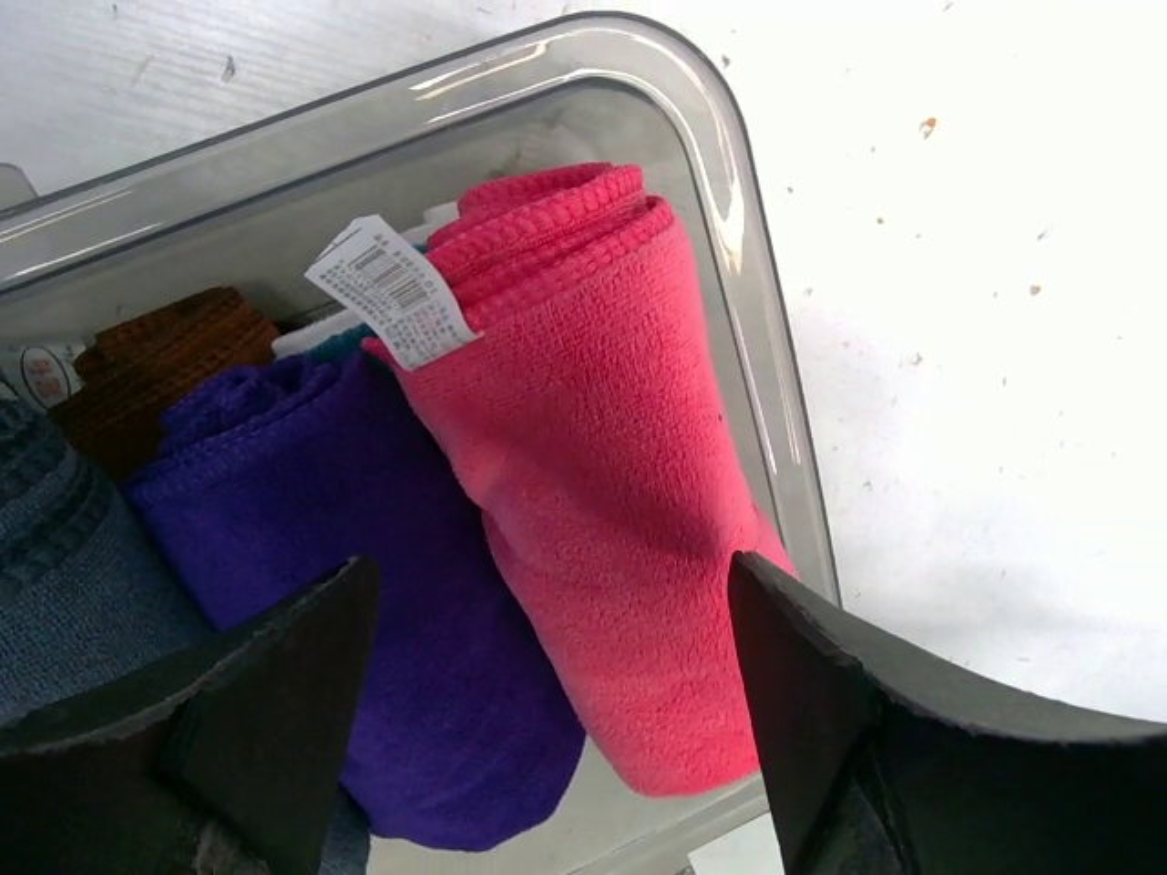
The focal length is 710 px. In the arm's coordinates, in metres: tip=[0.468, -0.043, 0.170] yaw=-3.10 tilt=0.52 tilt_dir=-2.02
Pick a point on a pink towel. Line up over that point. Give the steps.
Pink towel: at (577, 420)
Where the gripper would land: (533, 508)
Gap right in the image ≈ 0.010 m
Gap up in the image ≈ 0.023 m
Image right, in the arm's axes = (cos(yaw), sin(yaw)) = (cos(-3.10), sin(-3.10)) = (-0.999, -0.042)
Image up, in the arm's axes = (-sin(yaw), cos(yaw)) = (0.042, -0.999)
Move = gap right · image right + gap up · image up = 0.010 · (-0.999, -0.042) + 0.023 · (0.042, -0.999) = (-0.009, -0.023) m
Goal = tip + move = (0.468, -0.043) + (-0.009, -0.023) = (0.459, -0.066) m
Distance to move = √((-0.009)² + (-0.023)²) = 0.025 m
Lined up before the move (within 0.02 m)? 0.025 ≥ 0.02, so no
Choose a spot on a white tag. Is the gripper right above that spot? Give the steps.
White tag: at (414, 338)
Where the gripper would land: (533, 508)
Gap right in the image ≈ -0.024 m
Gap up in the image ≈ 0.041 m
Image right, in the arm's axes = (cos(yaw), sin(yaw)) = (cos(-3.10), sin(-3.10)) = (-0.999, -0.042)
Image up, in the arm's axes = (-sin(yaw), cos(yaw)) = (0.042, -0.999)
Move = gap right · image right + gap up · image up = -0.024 · (-0.999, -0.042) + 0.041 · (0.042, -0.999) = (0.026, -0.040) m
Goal = tip + move = (0.468, -0.043) + (0.026, -0.040) = (0.494, -0.083) m
Distance to move = √(0.026² + (-0.040)²) = 0.048 m
Lined up (within 0.02 m)? 0.048 ≥ 0.02, so no
